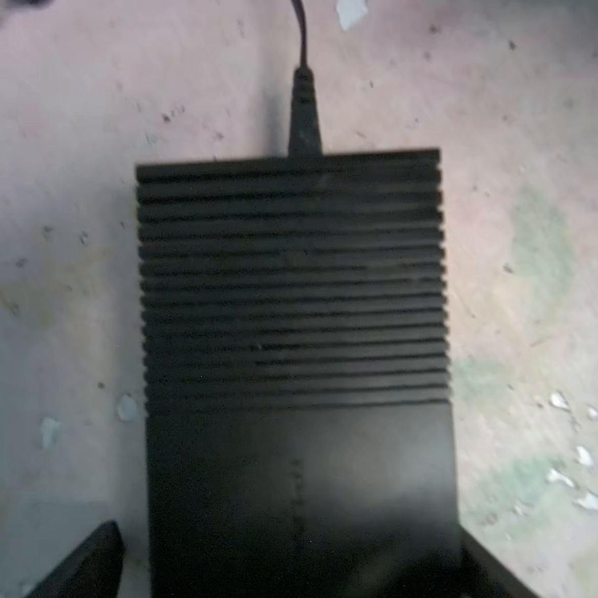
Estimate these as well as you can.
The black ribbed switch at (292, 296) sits 7 centimeters from the camera.
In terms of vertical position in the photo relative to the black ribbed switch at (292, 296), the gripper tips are further down.
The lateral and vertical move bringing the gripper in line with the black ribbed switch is 0 centimeters to the right and 6 centimeters up.
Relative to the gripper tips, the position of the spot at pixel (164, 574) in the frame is lower.
